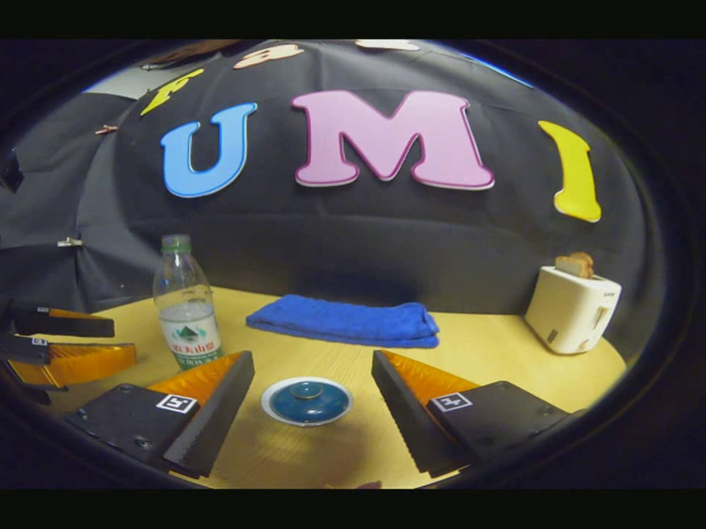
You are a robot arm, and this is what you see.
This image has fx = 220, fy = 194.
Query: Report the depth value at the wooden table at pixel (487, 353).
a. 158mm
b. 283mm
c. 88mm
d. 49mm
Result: b
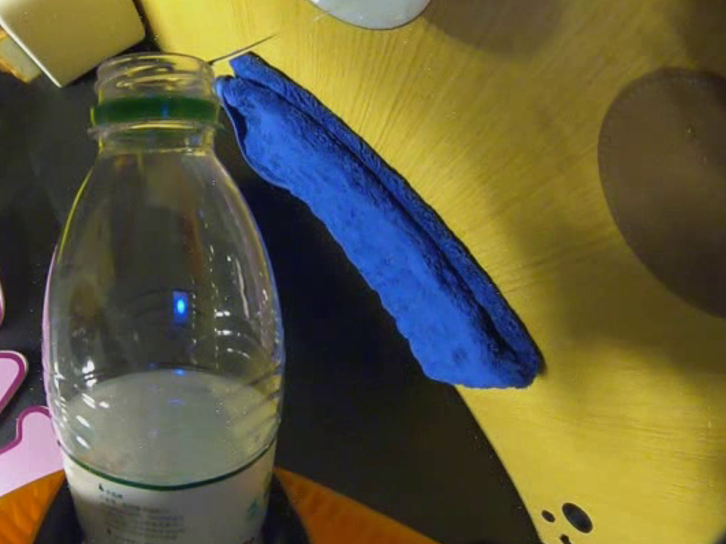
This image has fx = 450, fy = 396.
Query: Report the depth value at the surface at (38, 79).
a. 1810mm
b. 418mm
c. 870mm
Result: b
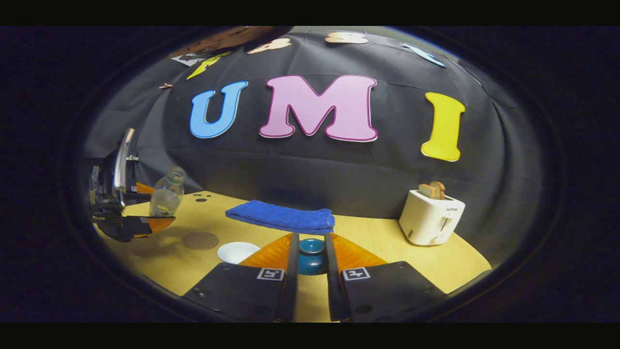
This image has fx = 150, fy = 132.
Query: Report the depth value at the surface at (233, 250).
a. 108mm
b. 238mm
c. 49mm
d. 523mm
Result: b
